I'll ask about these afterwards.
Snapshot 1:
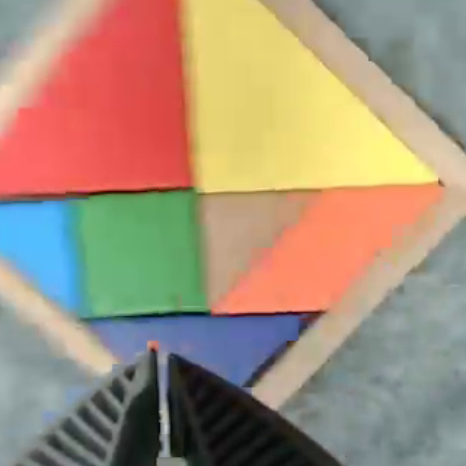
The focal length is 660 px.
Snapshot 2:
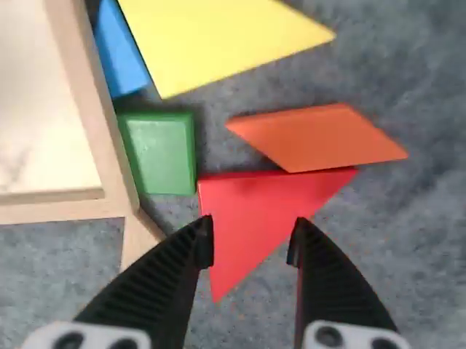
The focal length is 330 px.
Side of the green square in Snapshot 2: left.
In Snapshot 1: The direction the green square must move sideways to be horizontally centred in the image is right.
